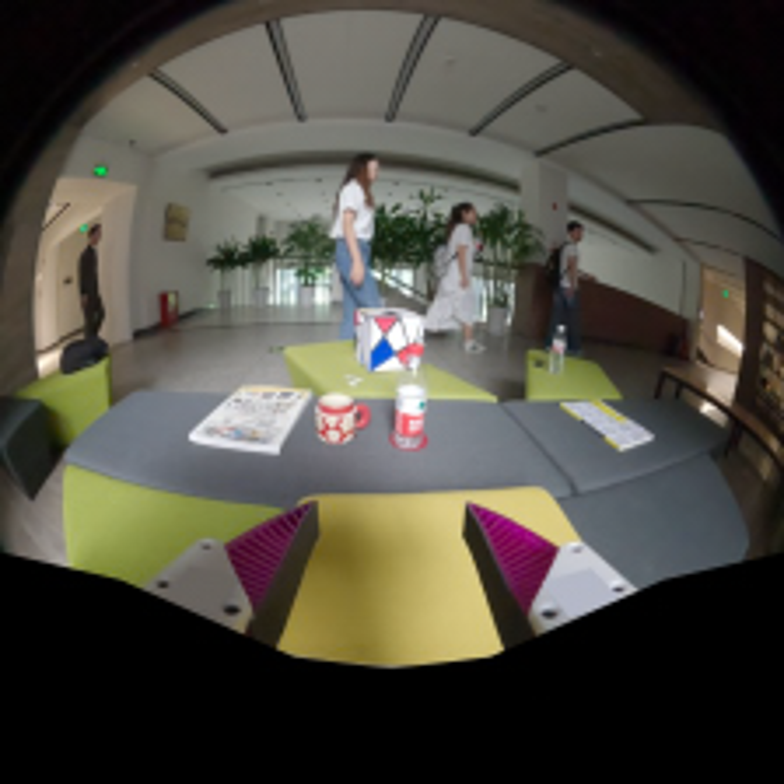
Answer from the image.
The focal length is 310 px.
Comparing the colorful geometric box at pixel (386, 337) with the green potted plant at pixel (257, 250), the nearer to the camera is the colorful geometric box.
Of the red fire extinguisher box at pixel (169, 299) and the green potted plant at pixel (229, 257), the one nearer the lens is the red fire extinguisher box.
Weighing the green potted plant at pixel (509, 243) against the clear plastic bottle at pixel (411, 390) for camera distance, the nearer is the clear plastic bottle.
